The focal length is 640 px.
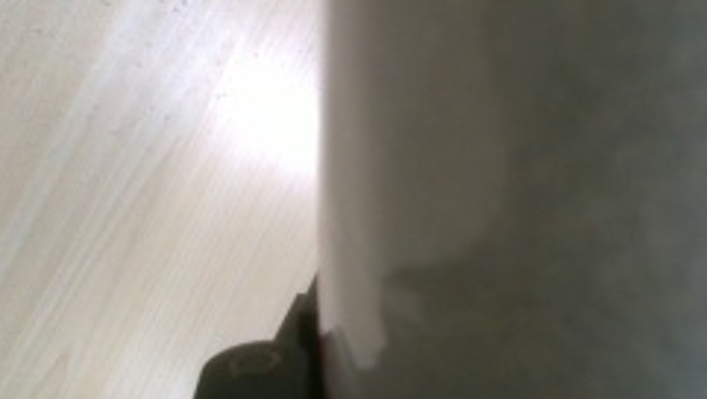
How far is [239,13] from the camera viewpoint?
10.86 inches

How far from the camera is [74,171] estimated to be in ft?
0.82

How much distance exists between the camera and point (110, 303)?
28.3 cm

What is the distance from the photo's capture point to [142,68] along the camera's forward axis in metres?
0.26

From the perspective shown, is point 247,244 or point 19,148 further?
point 247,244

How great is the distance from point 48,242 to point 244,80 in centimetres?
9.8

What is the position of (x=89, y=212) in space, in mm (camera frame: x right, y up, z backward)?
(-99, -5, -263)

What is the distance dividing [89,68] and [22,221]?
0.06m

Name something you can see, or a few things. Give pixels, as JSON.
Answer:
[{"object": "bag", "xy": [629, 227]}]

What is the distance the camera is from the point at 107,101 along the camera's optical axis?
0.25 metres

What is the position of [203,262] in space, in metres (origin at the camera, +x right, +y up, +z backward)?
(-0.065, -0.028, -0.297)

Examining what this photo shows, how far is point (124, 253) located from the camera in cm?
27.9

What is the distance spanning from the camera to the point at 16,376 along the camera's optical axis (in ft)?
0.89

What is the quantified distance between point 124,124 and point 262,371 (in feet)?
0.67

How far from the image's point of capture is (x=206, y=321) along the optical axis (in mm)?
305
